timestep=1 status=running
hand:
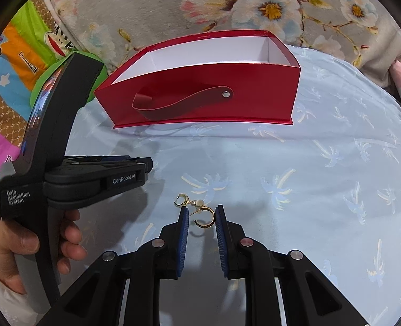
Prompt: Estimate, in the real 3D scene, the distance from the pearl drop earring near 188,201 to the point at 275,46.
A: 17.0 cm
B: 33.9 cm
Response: B

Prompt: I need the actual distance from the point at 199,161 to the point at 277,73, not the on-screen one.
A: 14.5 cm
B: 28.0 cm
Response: A

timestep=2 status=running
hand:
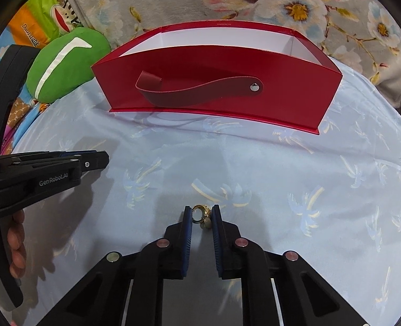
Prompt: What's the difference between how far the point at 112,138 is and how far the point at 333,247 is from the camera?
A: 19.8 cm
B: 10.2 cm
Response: B

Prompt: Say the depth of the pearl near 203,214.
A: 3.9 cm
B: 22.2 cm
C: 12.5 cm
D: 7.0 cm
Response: C

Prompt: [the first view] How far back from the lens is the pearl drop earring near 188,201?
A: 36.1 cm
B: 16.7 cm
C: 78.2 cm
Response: B

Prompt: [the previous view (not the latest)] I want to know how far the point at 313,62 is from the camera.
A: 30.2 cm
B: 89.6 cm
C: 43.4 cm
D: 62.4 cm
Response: A

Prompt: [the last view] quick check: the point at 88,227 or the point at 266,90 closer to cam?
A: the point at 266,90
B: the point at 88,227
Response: B

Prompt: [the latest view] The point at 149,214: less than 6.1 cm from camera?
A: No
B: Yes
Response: A

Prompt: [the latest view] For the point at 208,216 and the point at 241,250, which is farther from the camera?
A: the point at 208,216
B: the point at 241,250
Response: A

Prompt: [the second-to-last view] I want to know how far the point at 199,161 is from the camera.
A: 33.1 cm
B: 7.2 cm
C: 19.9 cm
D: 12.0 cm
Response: C

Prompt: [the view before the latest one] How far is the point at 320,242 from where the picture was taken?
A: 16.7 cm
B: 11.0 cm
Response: B

